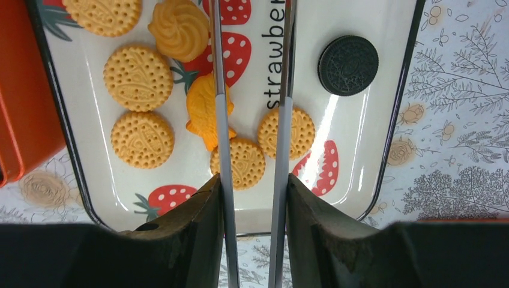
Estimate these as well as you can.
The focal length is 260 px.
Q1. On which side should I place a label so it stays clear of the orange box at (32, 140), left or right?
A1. right

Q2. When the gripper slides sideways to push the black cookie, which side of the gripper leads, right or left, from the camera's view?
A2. right

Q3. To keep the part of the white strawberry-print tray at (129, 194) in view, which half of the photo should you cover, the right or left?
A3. right

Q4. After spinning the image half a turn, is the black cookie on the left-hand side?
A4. yes

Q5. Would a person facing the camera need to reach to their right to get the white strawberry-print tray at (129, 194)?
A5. yes

